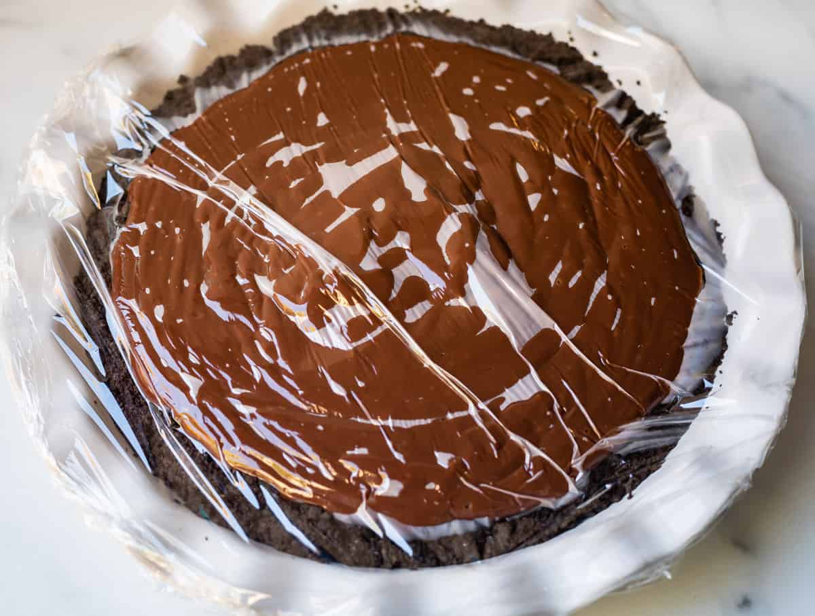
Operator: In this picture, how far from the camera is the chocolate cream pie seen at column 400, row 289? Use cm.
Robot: About 40.3 centimeters
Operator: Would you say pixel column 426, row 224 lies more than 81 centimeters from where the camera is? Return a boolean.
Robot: False
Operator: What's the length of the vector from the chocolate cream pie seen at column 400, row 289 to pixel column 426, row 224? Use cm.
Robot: About 2.7 centimeters
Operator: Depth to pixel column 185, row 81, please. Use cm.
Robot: About 46.3 centimeters
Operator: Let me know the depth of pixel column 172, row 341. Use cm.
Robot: About 39.8 centimeters
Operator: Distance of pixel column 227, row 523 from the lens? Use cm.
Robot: About 38.2 centimeters
